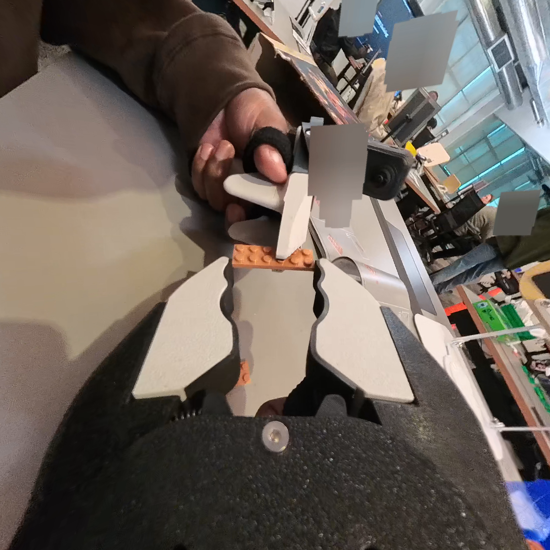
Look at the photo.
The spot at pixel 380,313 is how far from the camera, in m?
roughly 0.090m
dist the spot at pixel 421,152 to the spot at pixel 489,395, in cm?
roughly 241.2cm
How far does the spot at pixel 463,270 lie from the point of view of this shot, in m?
roughly 2.884m
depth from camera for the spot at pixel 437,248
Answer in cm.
roughly 418.2cm
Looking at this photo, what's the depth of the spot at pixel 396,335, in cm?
roughly 8.0cm
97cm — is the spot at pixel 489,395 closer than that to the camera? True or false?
false
